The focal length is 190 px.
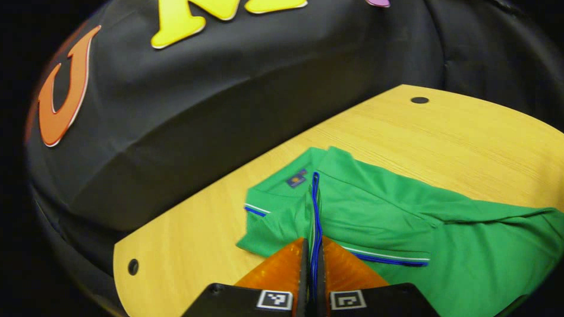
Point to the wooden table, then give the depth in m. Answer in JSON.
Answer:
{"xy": [471, 131], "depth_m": 0.216}

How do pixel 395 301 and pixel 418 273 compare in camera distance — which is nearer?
pixel 395 301

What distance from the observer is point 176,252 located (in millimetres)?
261

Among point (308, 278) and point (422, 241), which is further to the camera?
point (422, 241)

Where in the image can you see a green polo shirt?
(471, 238)

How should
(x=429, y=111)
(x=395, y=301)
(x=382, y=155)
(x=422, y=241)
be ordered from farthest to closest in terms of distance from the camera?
(x=429, y=111) → (x=382, y=155) → (x=422, y=241) → (x=395, y=301)

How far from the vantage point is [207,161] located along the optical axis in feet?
1.263

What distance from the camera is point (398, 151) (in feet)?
0.876

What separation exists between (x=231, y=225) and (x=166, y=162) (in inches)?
8.25

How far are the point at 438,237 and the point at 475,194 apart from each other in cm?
9.1

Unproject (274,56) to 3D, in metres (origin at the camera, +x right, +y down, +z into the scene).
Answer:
(-0.025, -0.241, 0.344)

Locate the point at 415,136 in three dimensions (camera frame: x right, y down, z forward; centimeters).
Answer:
(23.4, -4.8, 27.5)

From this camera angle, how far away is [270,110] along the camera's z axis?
0.393m

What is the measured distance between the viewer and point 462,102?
1.016 feet

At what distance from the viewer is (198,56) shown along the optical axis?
29.0 centimetres

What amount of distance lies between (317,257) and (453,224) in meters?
0.168

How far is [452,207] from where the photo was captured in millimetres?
142

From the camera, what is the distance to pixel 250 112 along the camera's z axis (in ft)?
1.242

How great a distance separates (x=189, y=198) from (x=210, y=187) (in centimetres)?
6.0
